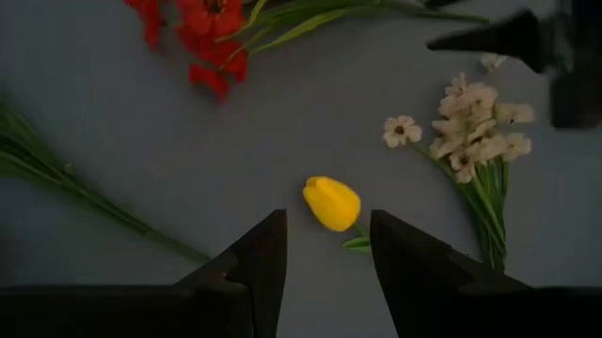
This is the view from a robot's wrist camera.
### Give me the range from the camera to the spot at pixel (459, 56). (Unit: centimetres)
33.7 centimetres

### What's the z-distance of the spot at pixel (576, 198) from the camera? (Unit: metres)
0.401 metres

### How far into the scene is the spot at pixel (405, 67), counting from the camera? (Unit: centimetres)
30.2 centimetres

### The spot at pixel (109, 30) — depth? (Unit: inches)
7.8 inches

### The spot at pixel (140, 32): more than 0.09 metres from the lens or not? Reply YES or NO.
YES

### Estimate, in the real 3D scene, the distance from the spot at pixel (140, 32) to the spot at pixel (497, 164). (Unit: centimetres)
33.1 centimetres

